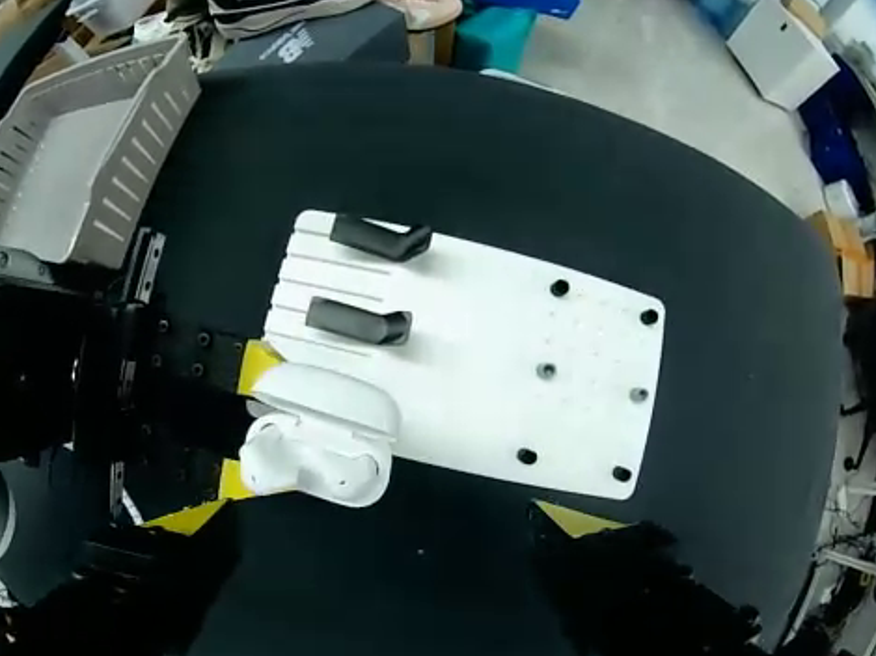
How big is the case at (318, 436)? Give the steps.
True size ≈ 4.6 cm
Opposite edges: (252, 425), (390, 448)
Apparent size = √((390 - 252)² + (448 - 425)²) = 140 px
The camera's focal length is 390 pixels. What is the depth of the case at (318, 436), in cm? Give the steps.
Depth = focal length × true size / apparent size = 390 × 4.6 / 140 = 12.8 cm
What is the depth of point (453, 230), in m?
0.280
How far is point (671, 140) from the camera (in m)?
0.274
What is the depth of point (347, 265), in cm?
27.6
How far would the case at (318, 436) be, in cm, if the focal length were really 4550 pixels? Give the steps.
Depth = focal length × true size / apparent size = 4550 × 4.6 / 140 = 149.5 cm
